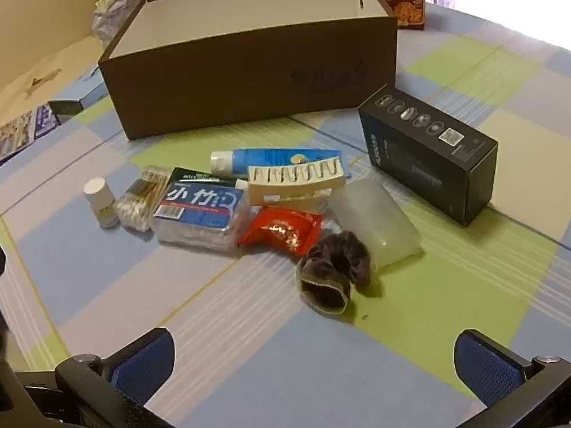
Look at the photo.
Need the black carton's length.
I'd say 14.4 centimetres.

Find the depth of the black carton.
It's about 34.3 centimetres away.

